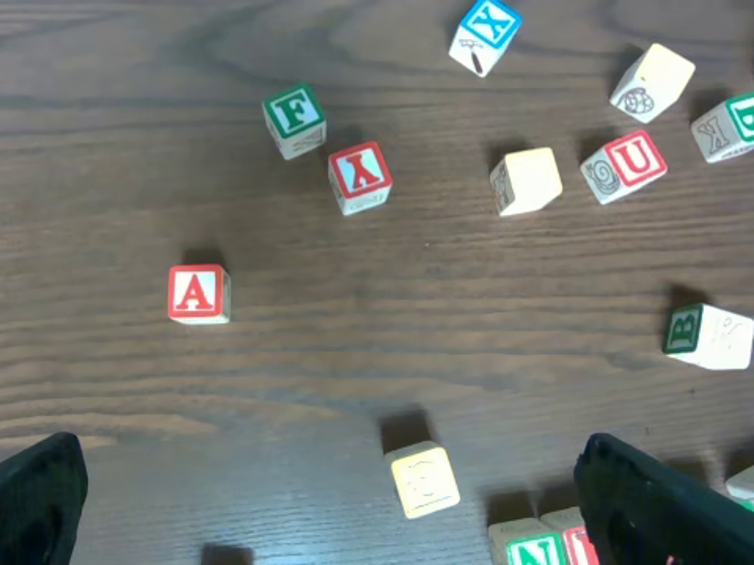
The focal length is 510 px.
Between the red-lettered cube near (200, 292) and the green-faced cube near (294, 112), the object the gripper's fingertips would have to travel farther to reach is the green-faced cube.
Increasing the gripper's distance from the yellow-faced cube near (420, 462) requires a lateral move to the left.
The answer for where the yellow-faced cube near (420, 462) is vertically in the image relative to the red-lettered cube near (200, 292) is down.
